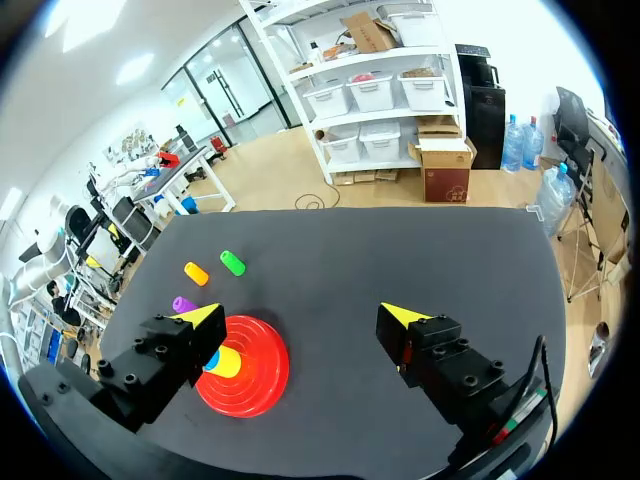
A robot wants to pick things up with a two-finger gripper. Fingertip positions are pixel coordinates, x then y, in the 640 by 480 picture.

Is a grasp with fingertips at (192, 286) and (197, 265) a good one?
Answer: Yes

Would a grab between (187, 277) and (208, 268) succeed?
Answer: Yes

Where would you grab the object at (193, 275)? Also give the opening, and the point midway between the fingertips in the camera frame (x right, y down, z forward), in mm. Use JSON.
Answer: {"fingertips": [[186, 281], [208, 266]], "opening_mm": 73, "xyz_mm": [-252, 92, 431]}

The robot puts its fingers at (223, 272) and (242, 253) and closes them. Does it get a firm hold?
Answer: Yes

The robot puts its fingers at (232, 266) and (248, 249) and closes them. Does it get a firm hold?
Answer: No

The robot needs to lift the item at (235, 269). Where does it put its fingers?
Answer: [[226, 272], [242, 255]]

